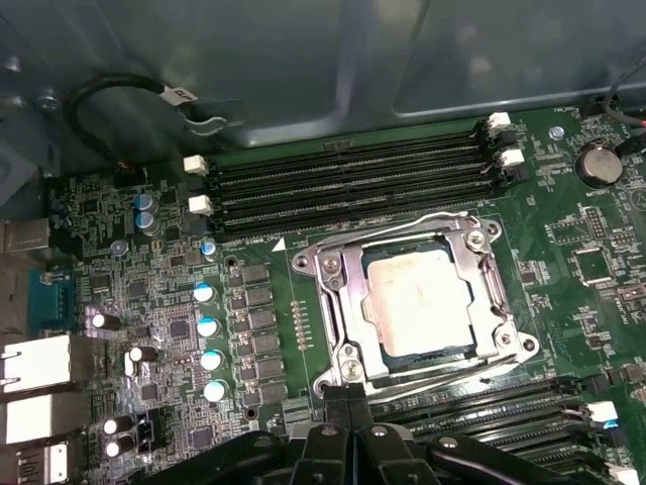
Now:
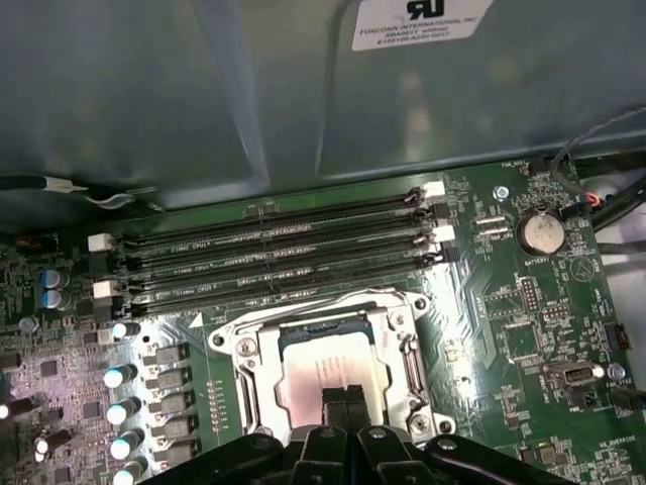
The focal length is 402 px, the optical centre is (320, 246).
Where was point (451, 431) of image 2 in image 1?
[534, 351]
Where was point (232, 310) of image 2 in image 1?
[313, 235]
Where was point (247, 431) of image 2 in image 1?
[334, 349]
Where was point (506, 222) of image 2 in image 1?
[564, 159]
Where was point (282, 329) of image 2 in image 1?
[364, 249]
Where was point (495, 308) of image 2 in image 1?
[563, 235]
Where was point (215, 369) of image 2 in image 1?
[298, 289]
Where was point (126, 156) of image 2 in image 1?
[241, 59]
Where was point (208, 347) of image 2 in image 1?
[291, 269]
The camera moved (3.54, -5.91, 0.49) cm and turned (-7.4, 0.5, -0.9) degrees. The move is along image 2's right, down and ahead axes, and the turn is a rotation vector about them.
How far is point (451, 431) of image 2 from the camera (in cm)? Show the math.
Same point in image 1: (534, 351)
Lens distortion: small
Without the rotation = (534, 351) rotated by (7.4, -0.5, 0.9) degrees = (523, 300)
Parallax in y = 300 − 431 = -131 px
Pixels from centre = 300 − 246 = 54 px
Depth = (focal length × move down − pixels from centre × move ahead) / parallax = (402 × (-5.91) − 54 × 0.49) / (-131) = (-2375.82 − 26.46) / (-131) = -2402.28 / (-131) = 18.3 cm
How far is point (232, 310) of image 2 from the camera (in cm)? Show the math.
Same point in image 1: (313, 235)
Lens distortion: small
Without the rotation = (313, 235) rotated by (7.4, -0.5, 0.9) degrees = (310, 182)
Parallax in y = 182 − 310 = -128 px
Pixels from centre = 182 − 246 = -64 px
Depth = (focal length × move down − pixels from centre × move ahead) / parallax = (402 × (-5.91) − (-64) × 0.49) / (-128) = (-2375.82 − (-31.36)) / (-128) = -2344.46 / (-128) = 18.3 cm
